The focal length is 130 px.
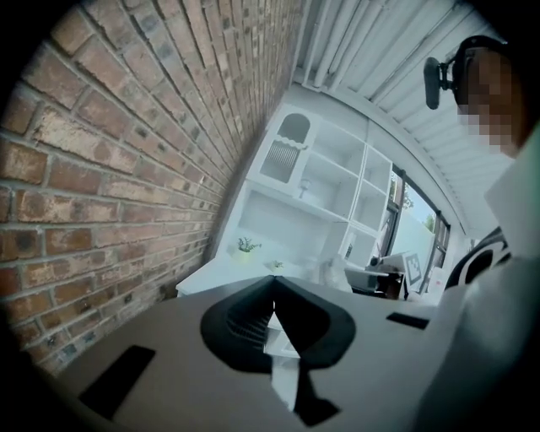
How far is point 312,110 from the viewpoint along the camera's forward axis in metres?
1.097

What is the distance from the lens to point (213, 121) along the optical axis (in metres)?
0.390

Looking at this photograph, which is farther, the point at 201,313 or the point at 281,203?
the point at 281,203

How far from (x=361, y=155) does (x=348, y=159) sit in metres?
0.204

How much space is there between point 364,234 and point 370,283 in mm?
824

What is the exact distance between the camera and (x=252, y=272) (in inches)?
28.41

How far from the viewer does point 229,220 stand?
0.721 m

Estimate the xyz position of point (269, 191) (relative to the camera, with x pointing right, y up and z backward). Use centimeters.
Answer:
(-1.1, 16.2, -82.9)

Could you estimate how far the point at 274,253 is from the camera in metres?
0.980

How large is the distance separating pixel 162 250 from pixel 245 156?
2.658ft

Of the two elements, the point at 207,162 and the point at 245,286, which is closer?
the point at 245,286

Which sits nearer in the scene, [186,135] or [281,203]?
[186,135]

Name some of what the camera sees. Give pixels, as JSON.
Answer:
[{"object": "wad", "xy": [333, 270]}]

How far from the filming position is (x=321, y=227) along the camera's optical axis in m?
0.997

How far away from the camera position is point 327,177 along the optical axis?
938mm

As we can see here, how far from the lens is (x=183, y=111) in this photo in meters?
0.249

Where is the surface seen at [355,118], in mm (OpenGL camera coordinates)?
(1008, 1173, -1129)

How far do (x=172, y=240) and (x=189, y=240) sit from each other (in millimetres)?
139
